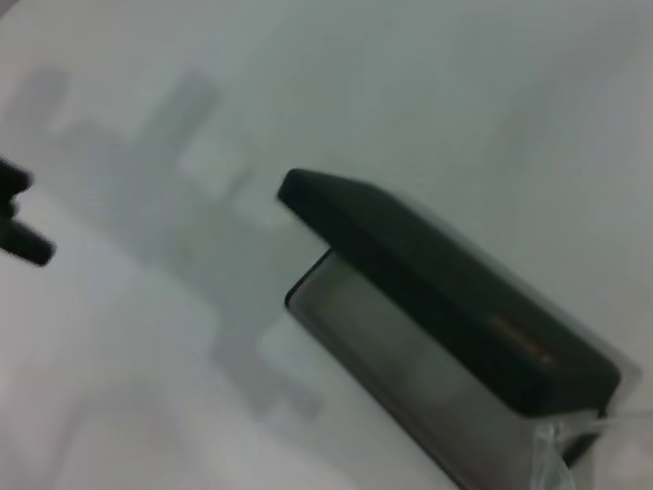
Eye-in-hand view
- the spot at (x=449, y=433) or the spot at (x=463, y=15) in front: spot at (x=449, y=433)
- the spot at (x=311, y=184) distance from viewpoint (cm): 35.9
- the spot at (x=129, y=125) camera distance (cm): 57.0
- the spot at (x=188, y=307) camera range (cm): 46.0
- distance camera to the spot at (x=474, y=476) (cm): 34.2
